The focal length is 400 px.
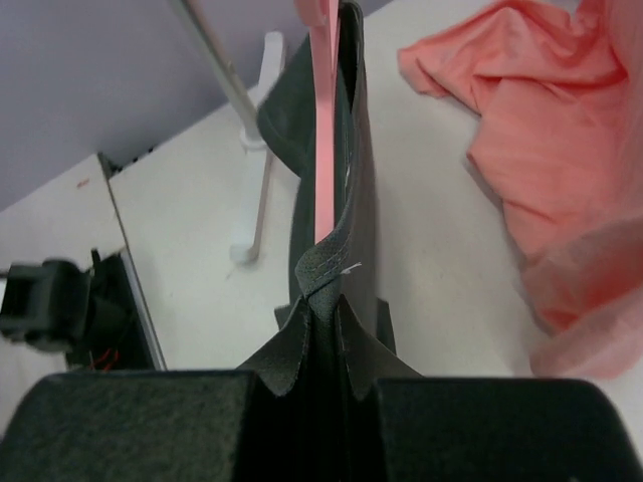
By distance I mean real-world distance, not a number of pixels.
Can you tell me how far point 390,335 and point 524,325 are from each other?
0.136 metres

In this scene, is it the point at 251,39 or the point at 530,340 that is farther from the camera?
the point at 251,39

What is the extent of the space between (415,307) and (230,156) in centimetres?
34.0

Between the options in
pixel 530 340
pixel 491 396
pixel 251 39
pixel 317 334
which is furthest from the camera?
pixel 251 39

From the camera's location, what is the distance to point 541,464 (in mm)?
29

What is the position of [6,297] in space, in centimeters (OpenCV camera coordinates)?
(-30.7, 4.8, 37.1)

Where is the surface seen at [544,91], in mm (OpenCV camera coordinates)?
(245, -177, 446)

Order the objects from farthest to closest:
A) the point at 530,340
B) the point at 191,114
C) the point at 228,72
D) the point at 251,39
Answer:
the point at 191,114 → the point at 251,39 → the point at 228,72 → the point at 530,340

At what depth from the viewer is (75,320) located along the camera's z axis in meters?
0.408

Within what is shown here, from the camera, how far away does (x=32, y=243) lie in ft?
1.947

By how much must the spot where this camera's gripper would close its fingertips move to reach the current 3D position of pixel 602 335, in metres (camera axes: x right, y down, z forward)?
(0.178, 0.039, 0.103)

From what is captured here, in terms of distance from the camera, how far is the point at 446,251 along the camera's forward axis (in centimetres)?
44.4

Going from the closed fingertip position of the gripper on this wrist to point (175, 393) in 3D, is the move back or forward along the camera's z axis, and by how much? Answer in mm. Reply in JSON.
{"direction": "back", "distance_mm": 117}

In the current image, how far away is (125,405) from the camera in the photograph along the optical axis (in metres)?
0.032

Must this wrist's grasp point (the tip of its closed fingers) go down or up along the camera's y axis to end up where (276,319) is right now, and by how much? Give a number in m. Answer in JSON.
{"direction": "down", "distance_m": 0.066}

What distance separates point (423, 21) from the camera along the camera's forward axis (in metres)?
0.575

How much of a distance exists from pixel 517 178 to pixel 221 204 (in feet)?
1.220

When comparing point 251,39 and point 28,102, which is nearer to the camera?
point 28,102

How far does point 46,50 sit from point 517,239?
60.1 centimetres

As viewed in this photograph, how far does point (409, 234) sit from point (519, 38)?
259 mm

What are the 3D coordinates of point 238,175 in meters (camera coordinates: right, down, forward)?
(-0.128, -0.101, 0.555)

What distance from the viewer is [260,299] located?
18.79 inches

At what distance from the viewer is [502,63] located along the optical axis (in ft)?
1.487

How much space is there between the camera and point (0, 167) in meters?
0.575

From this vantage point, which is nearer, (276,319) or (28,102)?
(276,319)

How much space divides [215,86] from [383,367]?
0.652 metres

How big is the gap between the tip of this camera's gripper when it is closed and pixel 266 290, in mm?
341
